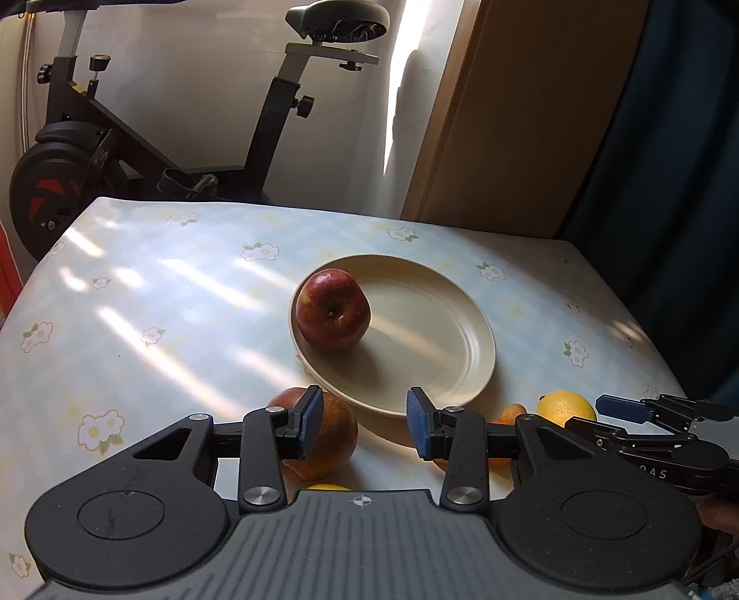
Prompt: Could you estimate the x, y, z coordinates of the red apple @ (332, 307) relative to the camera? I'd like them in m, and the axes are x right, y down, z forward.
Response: (-0.024, -0.003, 0.265)

